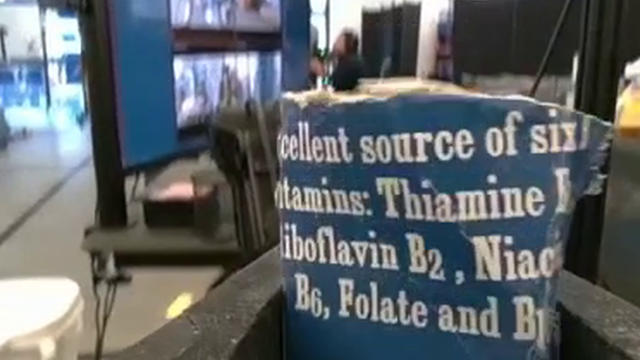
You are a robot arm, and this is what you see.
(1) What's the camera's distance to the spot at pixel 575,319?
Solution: 7.2 cm from the camera.
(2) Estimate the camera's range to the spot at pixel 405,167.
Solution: The spot at pixel 405,167 sits about 7.6 cm away.
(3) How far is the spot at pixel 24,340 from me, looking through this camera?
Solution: Depth: 141.5 cm.
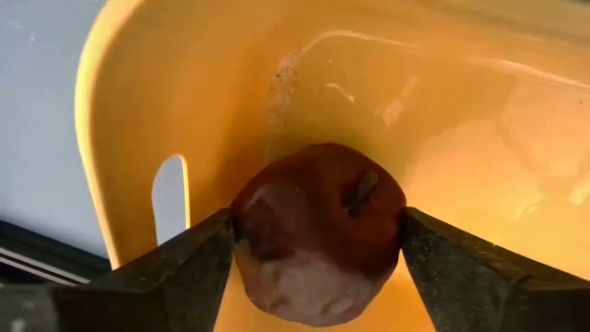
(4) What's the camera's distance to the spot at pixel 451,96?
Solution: 11.2 cm from the camera.
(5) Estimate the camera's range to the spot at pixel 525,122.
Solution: The spot at pixel 525,122 sits about 11.1 cm away.
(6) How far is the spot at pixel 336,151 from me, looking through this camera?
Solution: Depth: 10.4 cm.
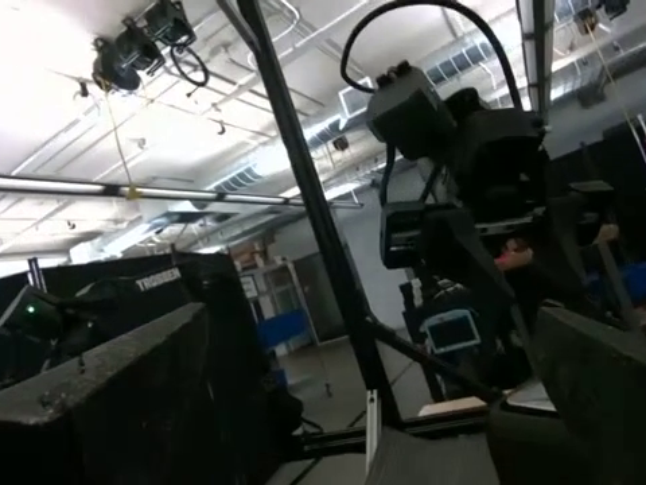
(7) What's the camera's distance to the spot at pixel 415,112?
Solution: 35.0 cm from the camera.
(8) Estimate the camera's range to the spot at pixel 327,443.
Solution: The spot at pixel 327,443 sits about 81.3 cm away.
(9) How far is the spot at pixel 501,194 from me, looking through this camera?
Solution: Depth: 32.8 cm.
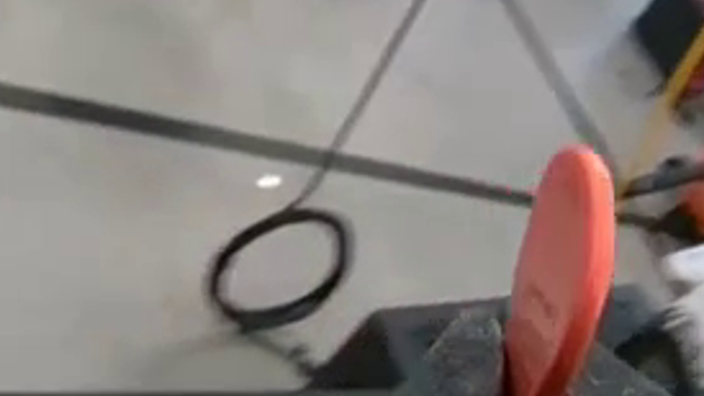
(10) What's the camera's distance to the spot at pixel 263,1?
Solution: 261.2 cm from the camera.
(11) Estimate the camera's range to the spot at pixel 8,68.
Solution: The spot at pixel 8,68 sits about 185.9 cm away.
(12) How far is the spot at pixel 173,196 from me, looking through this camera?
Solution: Depth: 186.0 cm.
